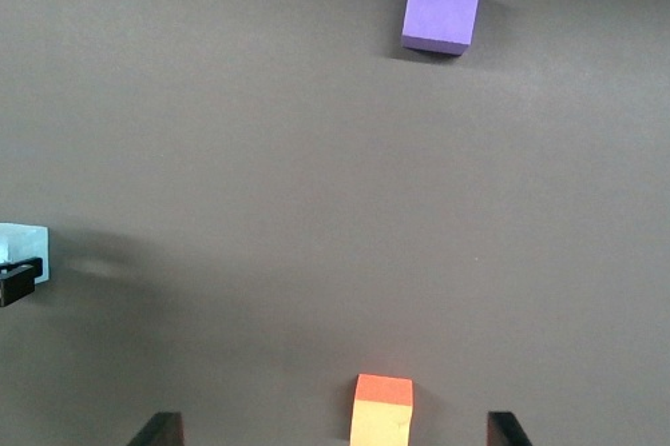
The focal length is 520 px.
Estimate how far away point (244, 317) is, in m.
0.586
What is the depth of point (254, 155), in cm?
54.9
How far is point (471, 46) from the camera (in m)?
0.511
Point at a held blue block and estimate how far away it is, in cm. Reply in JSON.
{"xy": [3, 250], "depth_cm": 52.6}
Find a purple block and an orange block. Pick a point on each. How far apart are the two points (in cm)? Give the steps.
Purple block: pixel (443, 8), depth ≈ 45.6 cm
Orange block: pixel (383, 418), depth ≈ 53.3 cm
Offset across the image ≈ 39.2 cm
Depth offset = 53.3 − 45.6 = 7.7 cm
Straight-line distance = √(offset across the image² + depth offset²) = √(39.2² + 7.7²) = 39.9 cm
